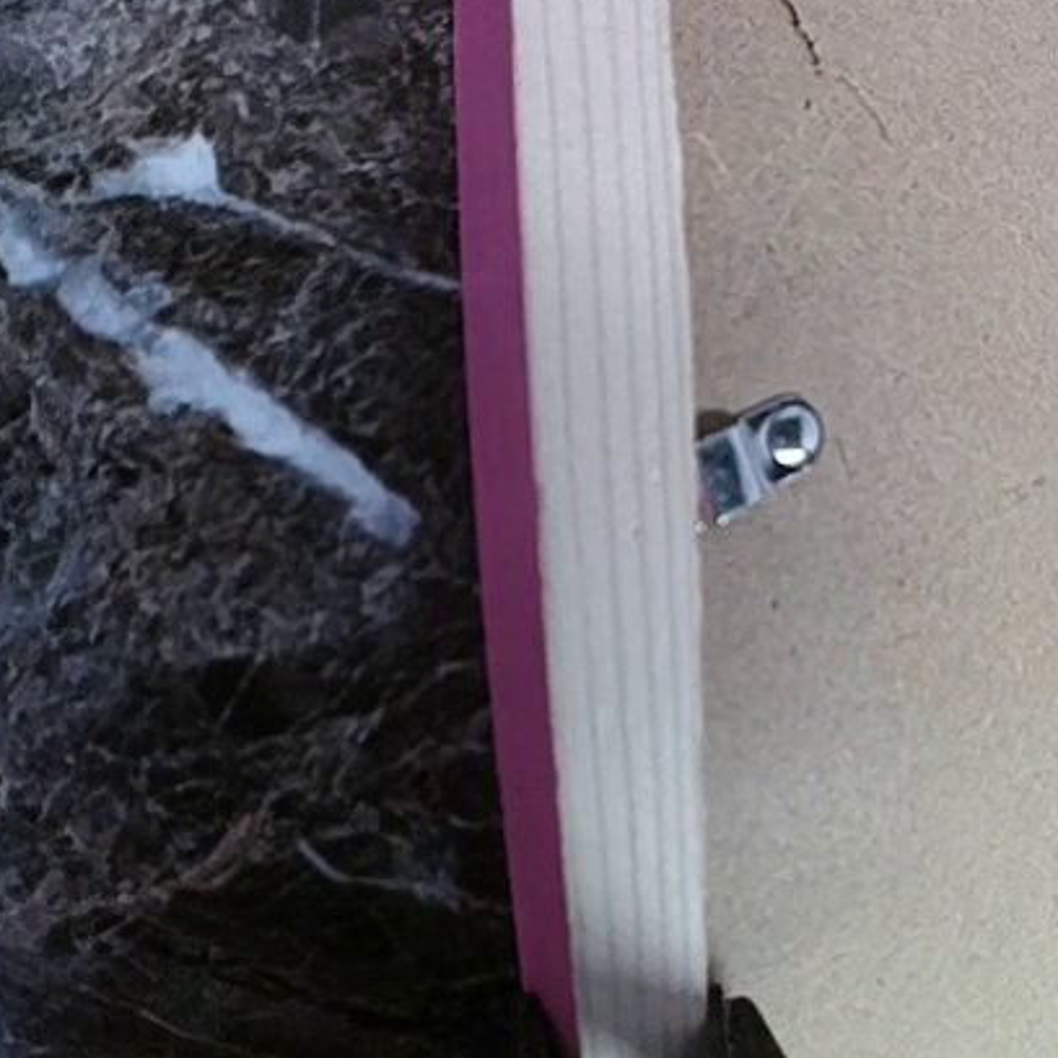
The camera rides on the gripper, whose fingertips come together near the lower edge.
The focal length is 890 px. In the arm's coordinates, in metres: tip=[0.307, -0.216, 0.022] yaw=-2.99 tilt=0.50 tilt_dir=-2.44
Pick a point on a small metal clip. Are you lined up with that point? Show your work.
Small metal clip: pixel (750, 457)
Going straight down, the gripper lands at: (625, 1038)
Offset right in the picture ≈ 0.013 m
Offset up in the picture ≈ 0.065 m
Picture right, in the arm's axes = (cos(yaw), sin(yaw)) = (cos(-2.99), sin(-2.99)) = (-0.989, -0.151)
Picture up, in the arm's axes = (-sin(yaw), cos(yaw)) = (0.151, -0.989)
Move = offset right × picture right + offset up × picture up = 0.013 × (-0.989, -0.151) + 0.065 × (0.151, -0.989) = (-0.003, -0.066) m
New position = tip + move = (0.307, -0.216) + (-0.003, -0.066) = (0.304, -0.282) m
Length of the move = √((-0.003)² + (-0.066)²) = 0.066 m
Lined up (within 0.02 m)? 0.066 ≥ 0.02, so no
